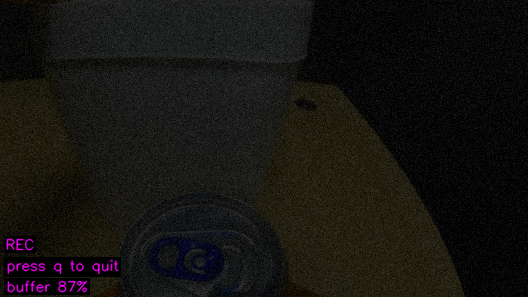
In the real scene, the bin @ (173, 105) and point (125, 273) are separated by 11.5 cm, point to point.
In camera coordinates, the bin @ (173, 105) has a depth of 16.3 cm.
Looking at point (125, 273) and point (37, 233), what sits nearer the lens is point (125, 273).
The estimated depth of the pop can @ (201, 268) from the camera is 9.6 cm.
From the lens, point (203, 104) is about 16.6 cm away.
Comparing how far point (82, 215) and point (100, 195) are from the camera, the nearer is point (100, 195).
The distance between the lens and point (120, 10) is 11.6 cm.
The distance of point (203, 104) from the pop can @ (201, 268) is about 11.0 cm.
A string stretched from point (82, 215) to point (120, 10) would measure 27.0 cm.
